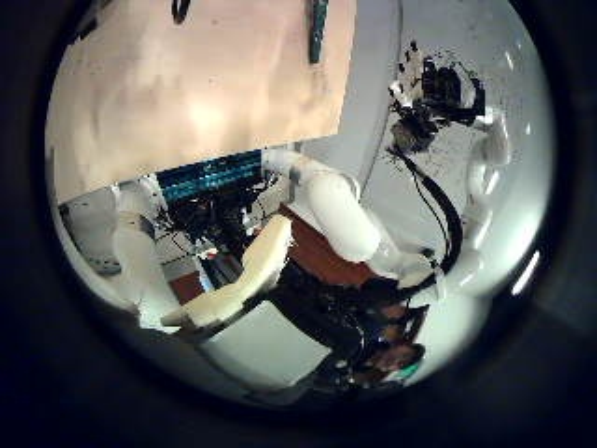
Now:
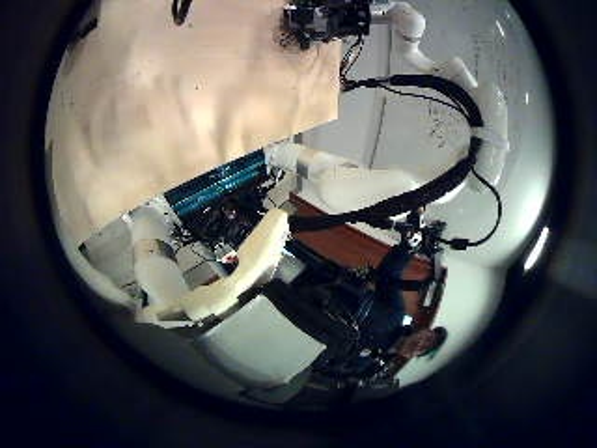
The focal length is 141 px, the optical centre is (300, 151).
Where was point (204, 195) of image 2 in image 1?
[195, 184]
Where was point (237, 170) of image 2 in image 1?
[232, 167]
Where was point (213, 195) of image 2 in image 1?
[204, 187]
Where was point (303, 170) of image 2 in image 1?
[296, 176]
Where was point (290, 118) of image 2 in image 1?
[291, 126]
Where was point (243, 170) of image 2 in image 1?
[237, 168]
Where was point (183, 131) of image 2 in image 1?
[187, 119]
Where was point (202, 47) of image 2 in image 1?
[219, 44]
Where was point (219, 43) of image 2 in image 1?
[234, 44]
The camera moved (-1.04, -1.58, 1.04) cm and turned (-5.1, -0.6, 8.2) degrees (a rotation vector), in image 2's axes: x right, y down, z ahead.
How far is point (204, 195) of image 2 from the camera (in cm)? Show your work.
Match in image 1: (195, 184)
Lens distortion: too large to triangulate
Depth by eye ≈ 34.4 cm
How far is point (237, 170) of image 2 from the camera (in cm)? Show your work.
Match in image 1: (232, 167)
Lens distortion: small
With the camera's turn undone = (232, 167) rotated by (5.1, 0.6, -8.2) degrees = (236, 164)
Disparity in y = 164 − 170 = -6 px, too small to triangulate
Depth by eye ≈ 41.4 cm
